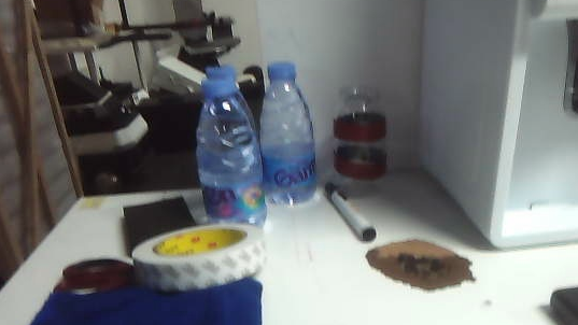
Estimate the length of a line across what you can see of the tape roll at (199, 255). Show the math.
True span ≈ 10.8 cm
Opposite edges: (135, 270), (265, 244)
Span in the image = √((265 - 135)² + (270 - 244)²) = 133 px
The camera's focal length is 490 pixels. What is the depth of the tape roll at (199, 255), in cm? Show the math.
Distance = focal length · true span / span in the image = 490 · 10.8 / 133 = 39.8 cm
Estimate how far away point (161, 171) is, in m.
2.981
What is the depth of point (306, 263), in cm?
46.0
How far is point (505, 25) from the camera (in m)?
0.394
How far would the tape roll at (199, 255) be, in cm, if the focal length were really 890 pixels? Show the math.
Distance = focal length · true span / span in the image = 890 · 10.8 / 133 = 72.3 cm
